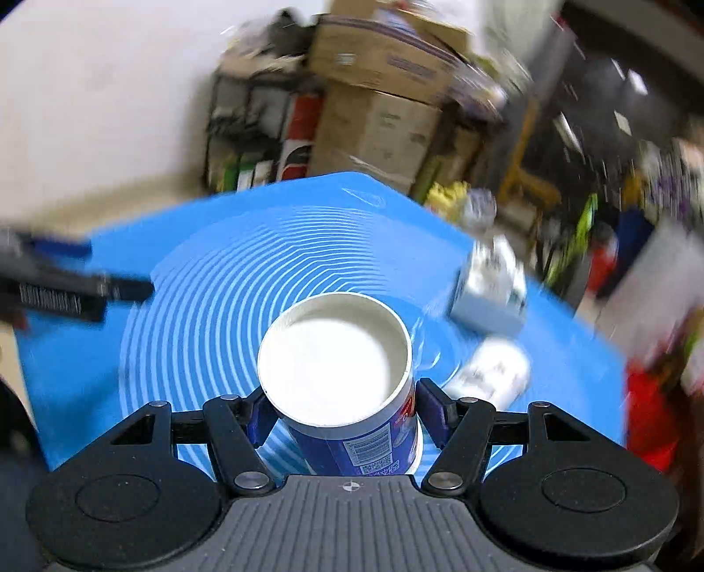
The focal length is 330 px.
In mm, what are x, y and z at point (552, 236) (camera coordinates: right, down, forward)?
(780, -284, 1094)

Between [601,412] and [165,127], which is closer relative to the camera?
[601,412]

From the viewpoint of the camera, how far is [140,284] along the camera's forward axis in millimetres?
173

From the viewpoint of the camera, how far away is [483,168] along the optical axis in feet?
6.089

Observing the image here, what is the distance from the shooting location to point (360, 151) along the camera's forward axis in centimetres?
102.6

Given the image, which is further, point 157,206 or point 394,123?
point 157,206

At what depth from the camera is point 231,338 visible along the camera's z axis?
29.3 centimetres

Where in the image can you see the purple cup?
[347,387]

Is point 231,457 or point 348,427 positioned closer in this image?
point 231,457

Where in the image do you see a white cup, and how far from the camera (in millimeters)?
[492,374], 269 millimeters

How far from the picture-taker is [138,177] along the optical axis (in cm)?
106.3

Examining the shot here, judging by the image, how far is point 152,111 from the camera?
91.7 cm

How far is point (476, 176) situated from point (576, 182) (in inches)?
29.94

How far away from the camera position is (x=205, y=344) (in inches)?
10.98

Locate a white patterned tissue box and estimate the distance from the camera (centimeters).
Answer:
(489, 286), 38.2 centimeters

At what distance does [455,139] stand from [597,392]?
140.0cm

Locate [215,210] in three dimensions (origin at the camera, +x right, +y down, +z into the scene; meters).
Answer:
(-0.203, -0.145, 0.438)

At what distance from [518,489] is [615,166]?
1.634 m

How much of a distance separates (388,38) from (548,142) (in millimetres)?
2381

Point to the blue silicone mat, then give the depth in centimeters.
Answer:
(139,246), 34.1 centimeters

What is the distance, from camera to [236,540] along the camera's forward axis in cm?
4.0
